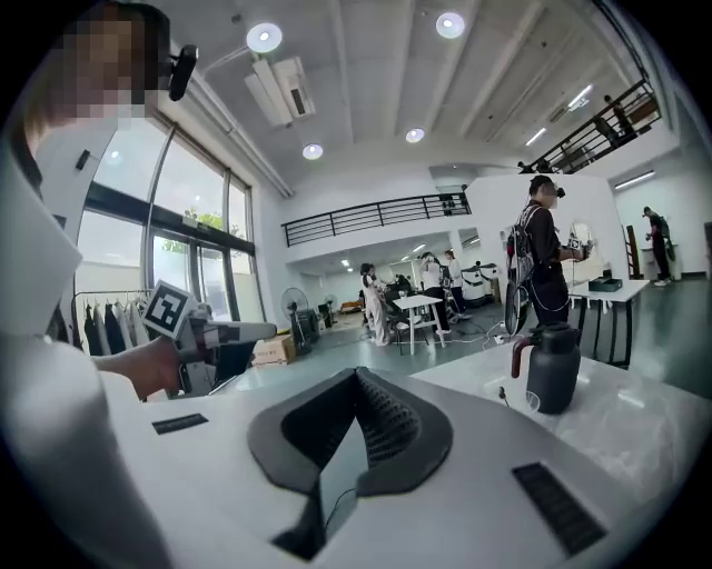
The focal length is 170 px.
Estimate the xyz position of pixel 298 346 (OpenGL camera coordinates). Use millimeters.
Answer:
(-1323, -1331, -3520)

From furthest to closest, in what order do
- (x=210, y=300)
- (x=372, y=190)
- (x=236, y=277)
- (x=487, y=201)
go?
(x=372, y=190), (x=487, y=201), (x=236, y=277), (x=210, y=300)

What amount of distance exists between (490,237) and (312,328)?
204.82 inches

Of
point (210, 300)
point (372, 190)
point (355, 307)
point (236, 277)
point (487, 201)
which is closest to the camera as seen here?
point (210, 300)

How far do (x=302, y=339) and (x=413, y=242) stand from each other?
425.3 cm

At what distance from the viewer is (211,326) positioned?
0.596 feet

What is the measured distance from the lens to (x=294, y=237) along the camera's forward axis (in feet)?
15.694

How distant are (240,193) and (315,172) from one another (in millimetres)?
2430

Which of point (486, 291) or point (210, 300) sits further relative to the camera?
point (486, 291)

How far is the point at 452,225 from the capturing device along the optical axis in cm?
439.4

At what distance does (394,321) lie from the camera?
2.551 m

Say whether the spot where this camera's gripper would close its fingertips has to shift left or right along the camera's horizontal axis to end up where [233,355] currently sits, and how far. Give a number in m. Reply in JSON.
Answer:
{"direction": "left", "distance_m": 0.182}

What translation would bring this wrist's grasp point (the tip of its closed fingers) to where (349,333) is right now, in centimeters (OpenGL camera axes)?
(-20.7, -118.2, -417.0)

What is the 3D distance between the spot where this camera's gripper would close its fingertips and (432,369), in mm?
668

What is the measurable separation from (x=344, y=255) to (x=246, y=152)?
3767 millimetres

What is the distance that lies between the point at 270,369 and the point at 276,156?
221.95 inches

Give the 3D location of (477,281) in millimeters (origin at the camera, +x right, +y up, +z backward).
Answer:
(2987, 122, -3686)

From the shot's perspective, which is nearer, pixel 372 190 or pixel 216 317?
pixel 216 317

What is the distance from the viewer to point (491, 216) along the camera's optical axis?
3.494 m

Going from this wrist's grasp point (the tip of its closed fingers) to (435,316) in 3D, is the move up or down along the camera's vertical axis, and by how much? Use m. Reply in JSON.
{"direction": "down", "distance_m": 0.364}

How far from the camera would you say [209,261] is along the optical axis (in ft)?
7.506

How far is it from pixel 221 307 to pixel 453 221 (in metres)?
5.966

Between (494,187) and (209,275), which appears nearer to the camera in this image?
(209,275)

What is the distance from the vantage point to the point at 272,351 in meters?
2.717

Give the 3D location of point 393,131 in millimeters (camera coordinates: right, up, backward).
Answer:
(1140, 5038, -4255)

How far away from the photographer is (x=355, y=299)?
818.5 centimetres

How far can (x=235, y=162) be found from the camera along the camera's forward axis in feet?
8.640
